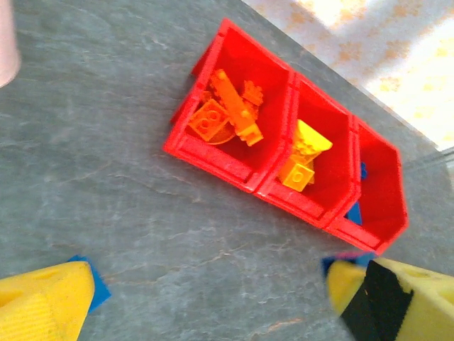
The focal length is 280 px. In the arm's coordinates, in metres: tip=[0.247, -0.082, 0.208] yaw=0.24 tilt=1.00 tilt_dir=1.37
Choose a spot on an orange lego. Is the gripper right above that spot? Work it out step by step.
Orange lego: at (242, 118)
Where the gripper would land: (107, 286)
Error right in the image ≈ 0.106 m
Error up in the image ≈ 0.176 m
Image right, in the arm's axes = (cos(yaw), sin(yaw)) = (cos(0.24), sin(0.24)) = (0.971, 0.238)
Image up, in the arm's axes = (-sin(yaw), cos(yaw)) = (-0.238, 0.971)
Move = error right × image right + error up × image up = 0.106 × (0.971, 0.238) + 0.176 × (-0.238, 0.971) = (0.061, 0.196) m
Goal = tip + move = (0.247, -0.082) + (0.061, 0.196) = (0.308, 0.114) m
Distance to move = √(0.061² + 0.196²) = 0.205 m
Lined up (within 0.02 m)? 0.205 ≥ 0.02, so no
